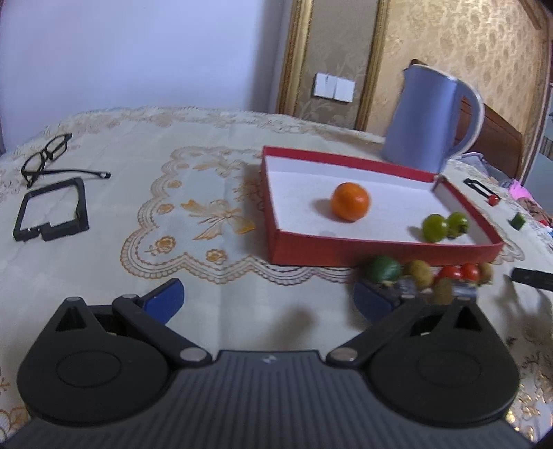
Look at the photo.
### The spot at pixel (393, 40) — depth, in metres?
0.826 m

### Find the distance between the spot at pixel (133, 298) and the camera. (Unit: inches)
3.6 in

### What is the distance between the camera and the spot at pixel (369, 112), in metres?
0.943 m

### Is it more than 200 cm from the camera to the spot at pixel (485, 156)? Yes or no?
no

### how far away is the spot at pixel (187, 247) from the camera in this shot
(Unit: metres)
0.201 m

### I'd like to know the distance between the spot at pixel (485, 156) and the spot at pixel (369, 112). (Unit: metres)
1.083 m

